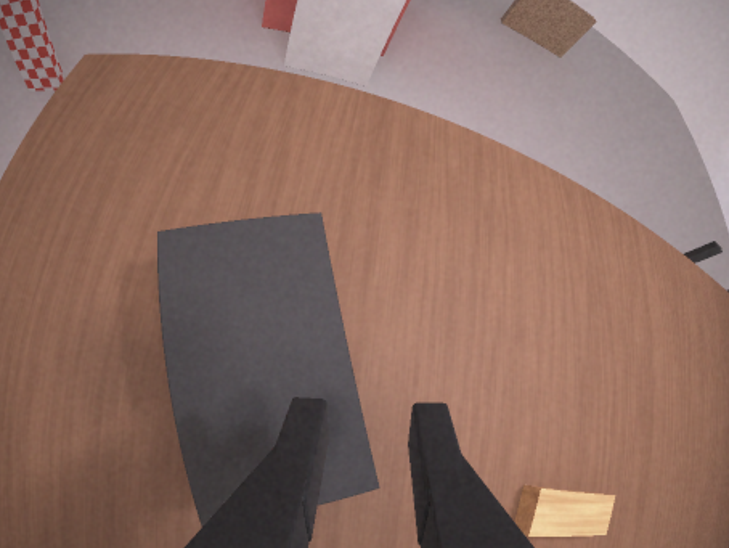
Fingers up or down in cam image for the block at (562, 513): down
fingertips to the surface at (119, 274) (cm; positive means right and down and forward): (-15, -3, 9)
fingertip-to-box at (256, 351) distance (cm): 7
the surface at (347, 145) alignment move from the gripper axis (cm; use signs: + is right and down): (-2, -9)
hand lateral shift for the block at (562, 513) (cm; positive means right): 13
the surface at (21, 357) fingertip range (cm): 21
